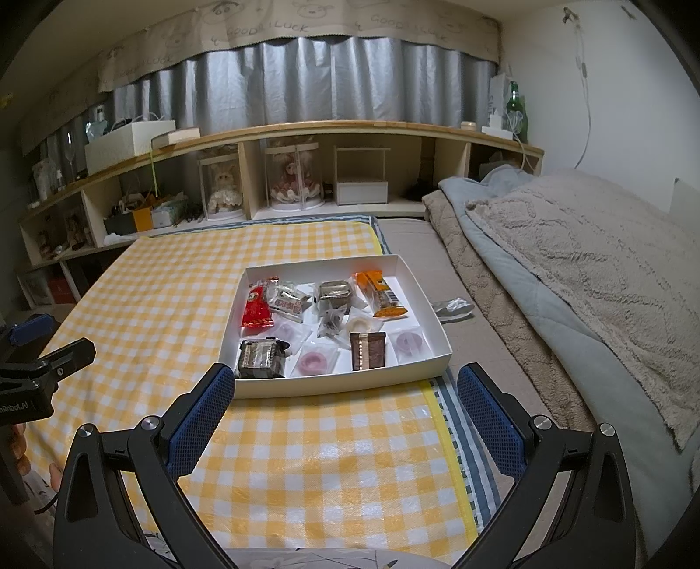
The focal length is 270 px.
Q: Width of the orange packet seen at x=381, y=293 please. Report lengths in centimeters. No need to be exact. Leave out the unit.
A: 5
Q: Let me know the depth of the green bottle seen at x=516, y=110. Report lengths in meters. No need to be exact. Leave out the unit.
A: 0.67
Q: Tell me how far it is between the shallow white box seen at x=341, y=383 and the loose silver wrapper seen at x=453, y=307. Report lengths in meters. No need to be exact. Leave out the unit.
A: 0.27
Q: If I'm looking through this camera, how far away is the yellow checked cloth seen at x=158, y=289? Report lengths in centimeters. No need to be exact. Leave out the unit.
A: 50
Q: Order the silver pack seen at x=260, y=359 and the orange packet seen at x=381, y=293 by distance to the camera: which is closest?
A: silver pack
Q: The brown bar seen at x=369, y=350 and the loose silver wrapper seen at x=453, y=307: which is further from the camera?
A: loose silver wrapper
